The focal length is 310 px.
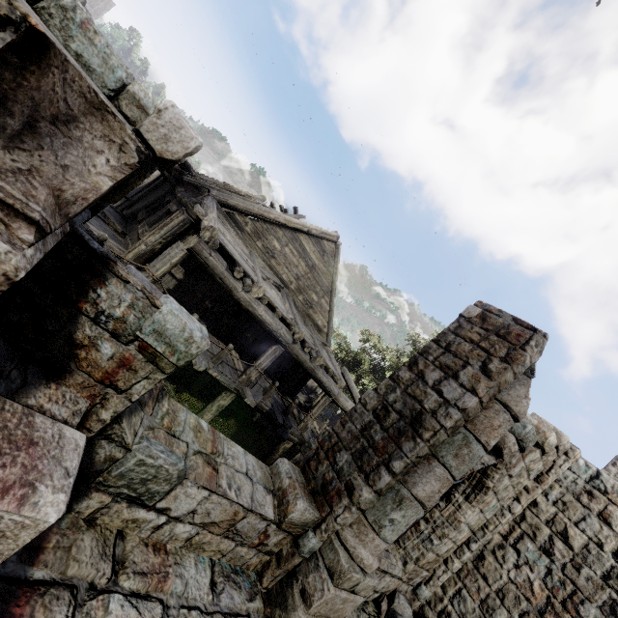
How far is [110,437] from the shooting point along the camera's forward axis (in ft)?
8.86

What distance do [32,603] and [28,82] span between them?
3263 mm

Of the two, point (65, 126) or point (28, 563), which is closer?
point (65, 126)

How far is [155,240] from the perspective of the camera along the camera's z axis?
8.92 meters

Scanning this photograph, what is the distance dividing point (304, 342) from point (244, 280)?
3.68 meters

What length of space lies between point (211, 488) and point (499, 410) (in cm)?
402

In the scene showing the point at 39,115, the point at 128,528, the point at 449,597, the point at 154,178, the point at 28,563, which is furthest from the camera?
the point at 154,178

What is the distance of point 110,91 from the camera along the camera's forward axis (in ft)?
7.48

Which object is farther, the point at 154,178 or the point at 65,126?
the point at 154,178

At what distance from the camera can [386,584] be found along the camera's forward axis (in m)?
6.66

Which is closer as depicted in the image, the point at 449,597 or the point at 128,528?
the point at 128,528

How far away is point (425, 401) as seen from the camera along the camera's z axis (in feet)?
15.7

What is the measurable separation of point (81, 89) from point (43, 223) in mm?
564

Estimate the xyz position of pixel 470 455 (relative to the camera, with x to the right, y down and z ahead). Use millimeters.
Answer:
(2319, 2097, 4430)

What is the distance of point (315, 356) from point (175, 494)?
842cm

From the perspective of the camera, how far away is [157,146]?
67.4 inches

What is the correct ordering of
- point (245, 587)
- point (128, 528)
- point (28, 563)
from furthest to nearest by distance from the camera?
point (245, 587), point (128, 528), point (28, 563)

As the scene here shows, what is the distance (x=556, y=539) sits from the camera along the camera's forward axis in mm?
6984

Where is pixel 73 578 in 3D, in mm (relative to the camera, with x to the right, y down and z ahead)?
(-1917, 2201, 2520)

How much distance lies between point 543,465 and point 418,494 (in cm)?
542

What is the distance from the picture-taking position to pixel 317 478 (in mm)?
4848

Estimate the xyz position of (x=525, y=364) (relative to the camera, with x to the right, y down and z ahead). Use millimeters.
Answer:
(3198, 819, 4559)

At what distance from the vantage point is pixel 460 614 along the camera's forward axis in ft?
22.9
